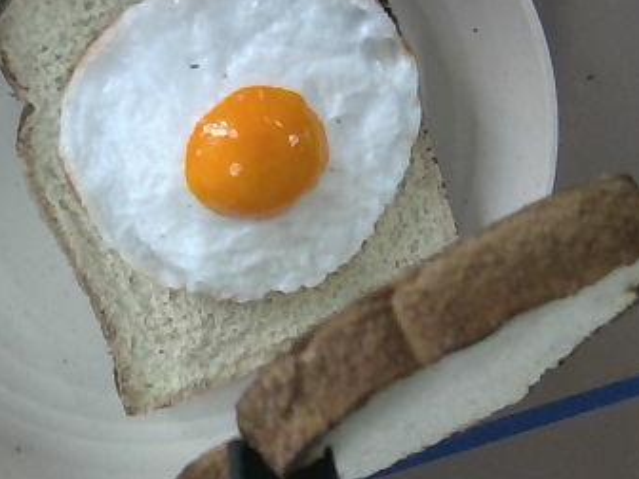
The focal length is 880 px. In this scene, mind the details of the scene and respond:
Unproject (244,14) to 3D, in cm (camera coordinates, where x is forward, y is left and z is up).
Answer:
(20.4, 1.7, 5.3)

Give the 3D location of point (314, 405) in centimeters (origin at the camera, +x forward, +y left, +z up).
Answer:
(14.5, 0.1, -2.7)

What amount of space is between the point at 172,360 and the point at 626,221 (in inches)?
5.48

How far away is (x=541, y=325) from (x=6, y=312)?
0.144 m

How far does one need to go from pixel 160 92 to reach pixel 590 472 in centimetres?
24.6

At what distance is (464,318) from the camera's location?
14.5 cm

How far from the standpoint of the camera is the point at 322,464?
0.149 metres

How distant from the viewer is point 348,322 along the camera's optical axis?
0.147 meters

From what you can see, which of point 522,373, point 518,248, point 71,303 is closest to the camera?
point 518,248

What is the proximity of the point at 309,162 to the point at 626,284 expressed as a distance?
0.275ft

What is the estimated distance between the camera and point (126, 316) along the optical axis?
0.235 m

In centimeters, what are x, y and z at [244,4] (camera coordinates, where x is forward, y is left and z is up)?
(20.3, 1.7, 5.5)

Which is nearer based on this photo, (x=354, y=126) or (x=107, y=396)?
(x=354, y=126)

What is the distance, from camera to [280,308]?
0.826 feet

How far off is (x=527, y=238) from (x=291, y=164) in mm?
83

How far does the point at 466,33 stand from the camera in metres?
0.238

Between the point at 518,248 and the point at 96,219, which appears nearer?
the point at 518,248

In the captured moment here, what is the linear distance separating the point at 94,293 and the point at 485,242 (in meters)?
0.119

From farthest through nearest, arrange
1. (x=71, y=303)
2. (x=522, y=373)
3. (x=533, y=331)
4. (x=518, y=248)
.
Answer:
(x=71, y=303), (x=522, y=373), (x=533, y=331), (x=518, y=248)

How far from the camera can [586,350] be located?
33.1cm

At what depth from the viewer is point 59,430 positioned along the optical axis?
0.255 metres

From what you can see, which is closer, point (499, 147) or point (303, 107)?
point (303, 107)

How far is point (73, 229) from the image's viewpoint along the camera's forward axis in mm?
218
